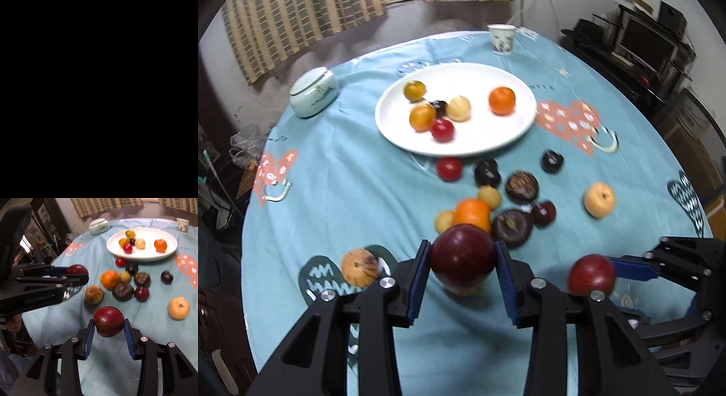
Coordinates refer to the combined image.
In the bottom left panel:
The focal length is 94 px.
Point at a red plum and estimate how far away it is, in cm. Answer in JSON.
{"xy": [109, 321], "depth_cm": 10.1}
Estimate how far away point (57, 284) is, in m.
0.082
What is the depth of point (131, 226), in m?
0.419
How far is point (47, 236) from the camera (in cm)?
127.6
